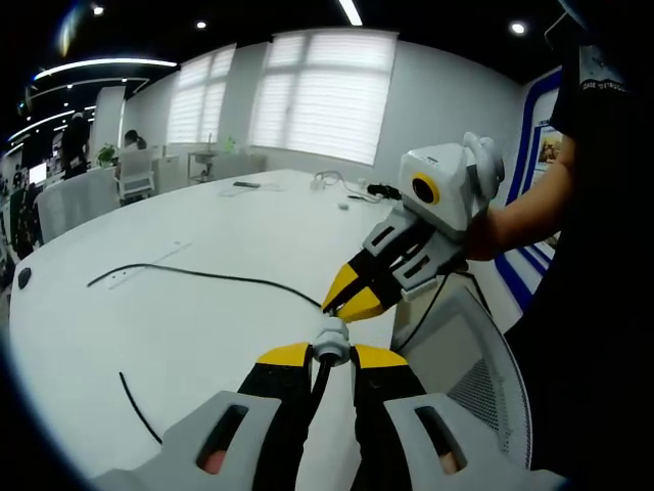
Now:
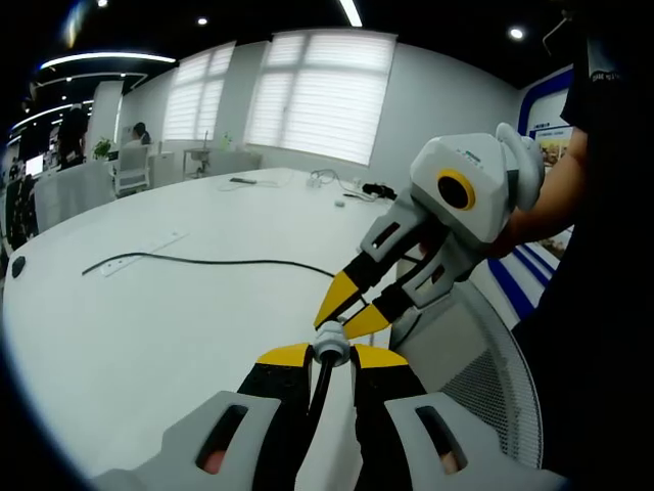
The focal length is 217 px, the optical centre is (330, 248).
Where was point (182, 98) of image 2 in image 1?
[184, 102]
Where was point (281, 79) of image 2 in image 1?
[283, 80]
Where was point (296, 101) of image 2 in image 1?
[299, 102]
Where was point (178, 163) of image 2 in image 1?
[182, 166]
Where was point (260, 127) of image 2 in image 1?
[263, 129]
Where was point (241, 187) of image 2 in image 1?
[245, 192]
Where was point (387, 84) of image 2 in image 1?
[390, 83]
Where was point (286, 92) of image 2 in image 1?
[289, 93]
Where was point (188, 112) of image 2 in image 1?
[191, 115]
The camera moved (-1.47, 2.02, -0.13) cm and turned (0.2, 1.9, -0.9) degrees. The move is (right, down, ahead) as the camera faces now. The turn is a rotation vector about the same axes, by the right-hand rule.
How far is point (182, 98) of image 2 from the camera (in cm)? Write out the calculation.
Match in image 1: (184, 102)
Lens distortion: too large to triangulate
Depth ≈ 271.0 cm
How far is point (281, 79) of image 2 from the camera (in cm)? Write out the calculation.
Match in image 1: (283, 80)
Lens distortion: too large to triangulate
Depth ≈ 220.8 cm
